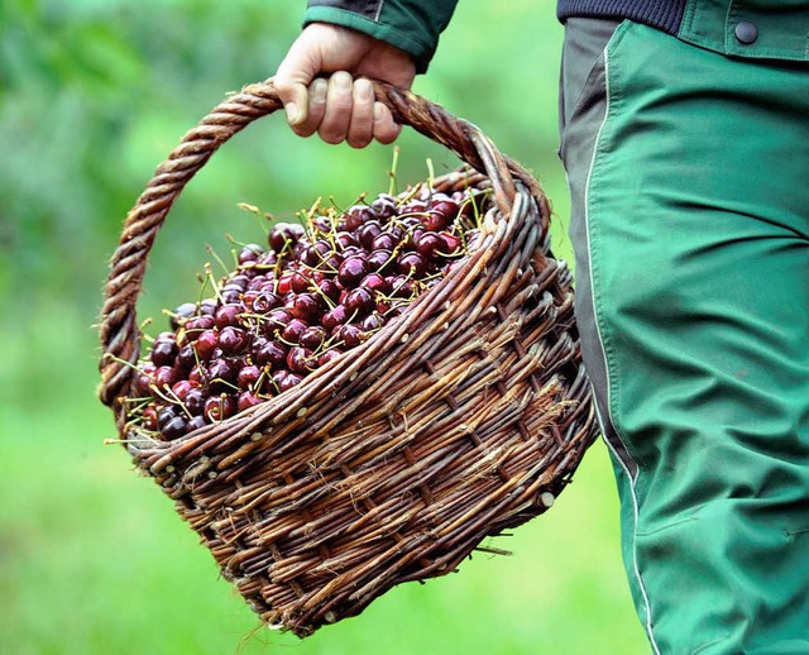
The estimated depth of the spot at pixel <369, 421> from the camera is 4.9 ft.
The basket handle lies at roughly 5.4 ft from the camera.
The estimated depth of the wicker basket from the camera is 4.9 ft.
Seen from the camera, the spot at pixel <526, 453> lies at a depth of 5.1 ft.
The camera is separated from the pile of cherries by 5.3 ft.
